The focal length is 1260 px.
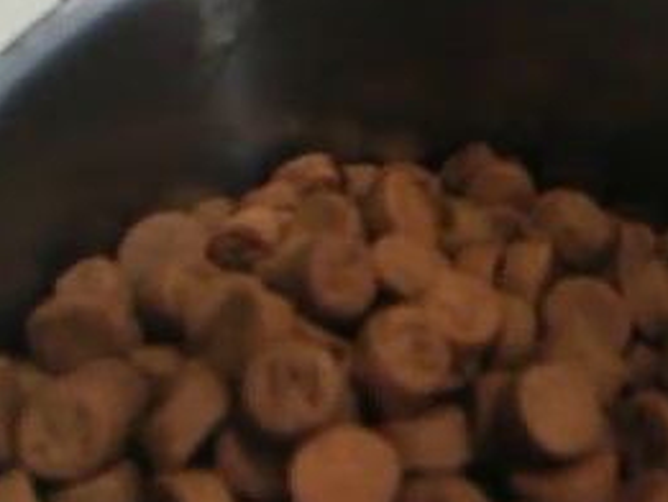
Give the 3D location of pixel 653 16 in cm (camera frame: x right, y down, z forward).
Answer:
(2.9, -2.1, 11.0)

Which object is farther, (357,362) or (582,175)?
(582,175)

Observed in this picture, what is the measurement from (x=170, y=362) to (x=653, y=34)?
51mm

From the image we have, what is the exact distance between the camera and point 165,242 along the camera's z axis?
4.32 inches

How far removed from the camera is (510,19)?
11.5cm

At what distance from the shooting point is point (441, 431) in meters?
0.09

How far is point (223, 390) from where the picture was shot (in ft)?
0.30

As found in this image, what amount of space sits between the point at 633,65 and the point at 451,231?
23 mm

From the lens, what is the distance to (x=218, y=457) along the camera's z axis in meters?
0.09

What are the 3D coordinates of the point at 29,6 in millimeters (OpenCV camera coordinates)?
(-100, -81, 421)

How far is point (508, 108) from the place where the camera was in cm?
12.2

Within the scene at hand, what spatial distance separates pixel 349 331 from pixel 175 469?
1.7 centimetres

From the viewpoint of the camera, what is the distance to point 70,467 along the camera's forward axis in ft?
0.29

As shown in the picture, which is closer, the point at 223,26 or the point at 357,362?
the point at 357,362

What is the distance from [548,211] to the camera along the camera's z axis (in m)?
0.11

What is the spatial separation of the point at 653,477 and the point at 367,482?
19 mm

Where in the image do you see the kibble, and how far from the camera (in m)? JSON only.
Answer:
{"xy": [397, 477], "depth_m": 0.084}
